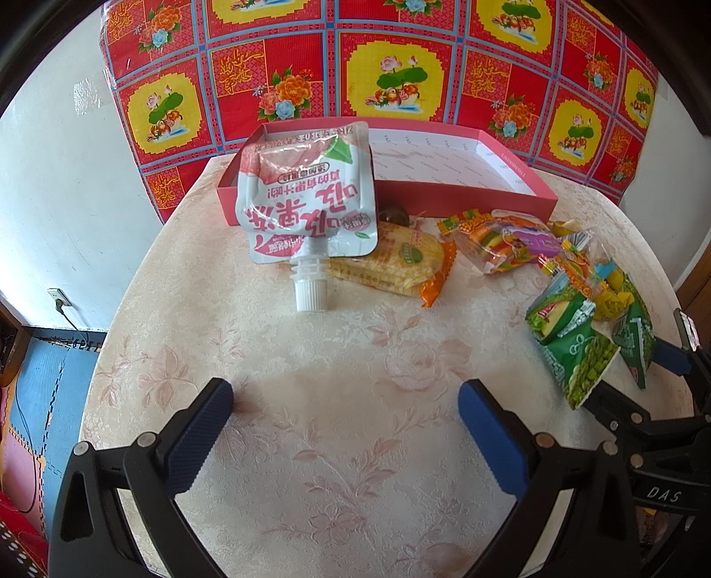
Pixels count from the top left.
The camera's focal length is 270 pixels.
How far is the surface at (332, 455) located from the pink drink pouch located at (307, 196)?

approx. 115 mm

Let me know how far beyond the surface at (332, 455) the orange cracker pack located at (396, 265) sits along the viewing direction.

approx. 34 mm

Say how far the shallow pink box located at (449, 194) is from the orange cracker pack located at (396, 265).

approx. 85 mm

Is the shallow pink box located at (449, 194) in front of the pink drink pouch located at (307, 196), as seen from the camera? Return a boolean.

false

distance camera the round table located at (338, 467)

approx. 92 mm

distance camera the surface at (486, 441)

approx. 77 mm

What's the range from the camera to the surface at (383, 428)?

approx. 101 mm

